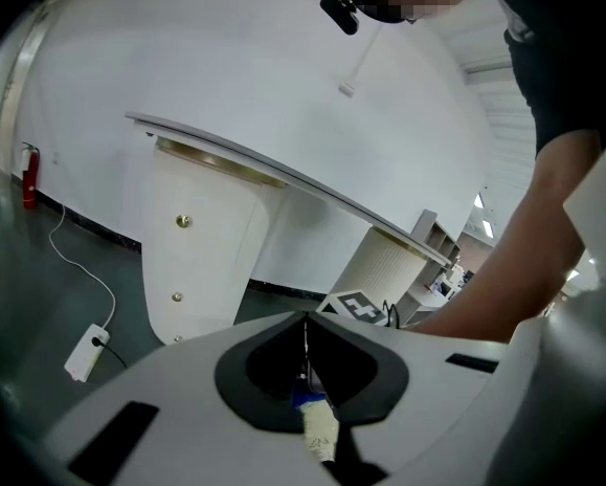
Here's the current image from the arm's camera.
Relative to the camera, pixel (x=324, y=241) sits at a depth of 100 cm.
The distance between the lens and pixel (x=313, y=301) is 116 cm.
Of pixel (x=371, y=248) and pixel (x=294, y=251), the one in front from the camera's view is pixel (x=371, y=248).
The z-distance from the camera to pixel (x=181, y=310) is 38 cm.
